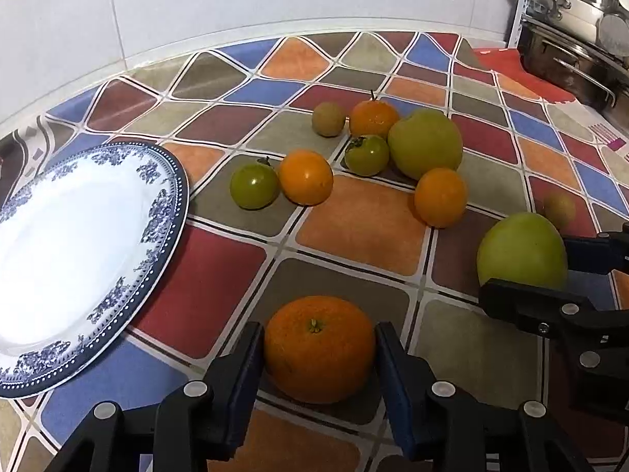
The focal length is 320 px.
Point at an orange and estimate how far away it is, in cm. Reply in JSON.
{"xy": [320, 346], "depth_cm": 9.8}
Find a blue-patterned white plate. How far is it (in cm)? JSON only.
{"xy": [72, 256], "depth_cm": 15.9}
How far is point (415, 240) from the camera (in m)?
0.175
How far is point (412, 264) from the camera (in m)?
0.164
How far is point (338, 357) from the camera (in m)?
0.097
